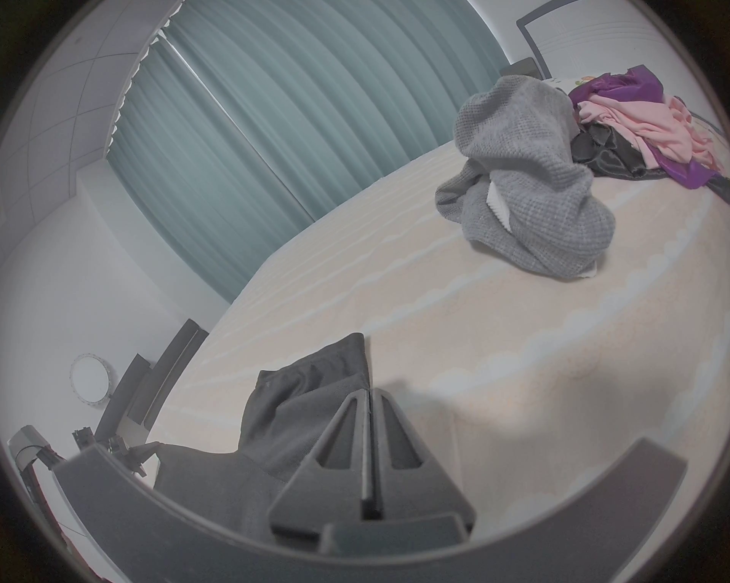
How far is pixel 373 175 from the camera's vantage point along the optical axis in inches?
45.79

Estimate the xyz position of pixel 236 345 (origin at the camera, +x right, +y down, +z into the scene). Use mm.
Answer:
(-285, 120, 383)

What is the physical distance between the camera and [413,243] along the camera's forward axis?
0.244 m

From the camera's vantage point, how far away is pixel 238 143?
3.431 feet

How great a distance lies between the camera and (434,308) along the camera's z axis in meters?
0.153

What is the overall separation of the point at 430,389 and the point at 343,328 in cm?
11.6

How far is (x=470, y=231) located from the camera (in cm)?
15.2

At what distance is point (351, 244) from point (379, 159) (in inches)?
40.43

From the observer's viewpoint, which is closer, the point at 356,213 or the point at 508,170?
the point at 508,170

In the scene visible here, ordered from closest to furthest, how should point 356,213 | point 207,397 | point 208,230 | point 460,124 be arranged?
1. point 460,124
2. point 207,397
3. point 356,213
4. point 208,230

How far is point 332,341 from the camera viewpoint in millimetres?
199

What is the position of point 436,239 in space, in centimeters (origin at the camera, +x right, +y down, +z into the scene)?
(8.4, -6.1, 22.1)

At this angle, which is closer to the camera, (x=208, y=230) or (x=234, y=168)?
(x=234, y=168)

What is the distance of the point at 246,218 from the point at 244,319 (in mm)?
1347

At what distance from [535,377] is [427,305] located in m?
0.096

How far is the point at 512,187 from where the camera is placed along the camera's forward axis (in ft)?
0.346

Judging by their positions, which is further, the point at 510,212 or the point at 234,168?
the point at 234,168

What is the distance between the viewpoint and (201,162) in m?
1.113

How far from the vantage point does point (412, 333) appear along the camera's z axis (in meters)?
0.148

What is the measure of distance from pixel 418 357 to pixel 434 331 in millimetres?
23

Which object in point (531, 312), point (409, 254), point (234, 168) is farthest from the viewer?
point (234, 168)

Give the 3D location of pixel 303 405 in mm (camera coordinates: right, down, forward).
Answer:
(-46, 85, 131)

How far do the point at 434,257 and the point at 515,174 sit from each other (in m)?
0.109
